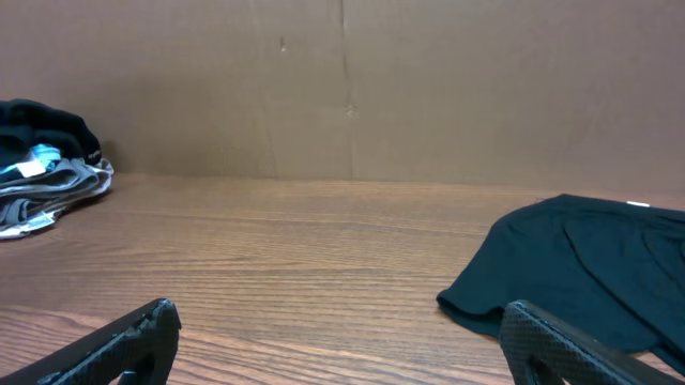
**Question:** Depth reading at the point at (70, 204)?
**Answer:** Approx. 59.1 centimetres

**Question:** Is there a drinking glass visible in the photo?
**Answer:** No, there is no drinking glass visible in the photo.

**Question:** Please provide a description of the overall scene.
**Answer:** The scene shows a wooden-grained surface in front of a plain brown backdrop. A dark piece of fabric lies on the right, and a pile of dark and grey folded material sits at the left edge. Two dark gripper fingers extend into view from the bottom corners.

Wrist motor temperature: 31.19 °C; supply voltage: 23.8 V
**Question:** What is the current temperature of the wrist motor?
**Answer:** The wrist motor temperature is 31.19 °C.

**Question:** Compute the depth of the point at (137, 286) in camera coordinates.
**Answer:** Approx. 40.1 centimetres

**Question:** Determine whether the point at (333, 17) is positioned farther from the camera than the point at (127, 157). Write 1 for yes and 0 for no.
**Answer:** 0

**Question:** Checking: how far is the brown wall at (343, 86) from my camera right now?
**Answer:** Approx. 57.3 centimetres

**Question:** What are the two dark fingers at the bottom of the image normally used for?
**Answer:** Gripping and holding objects.

